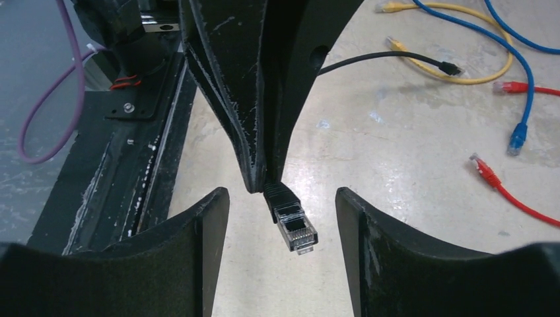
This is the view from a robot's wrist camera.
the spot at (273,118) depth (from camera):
12.2 centimetres
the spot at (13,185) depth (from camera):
34.3 centimetres
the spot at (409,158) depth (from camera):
34.6 centimetres
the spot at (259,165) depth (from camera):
13.7 centimetres
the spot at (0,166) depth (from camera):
35.7 centimetres
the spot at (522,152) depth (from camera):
34.4 centimetres
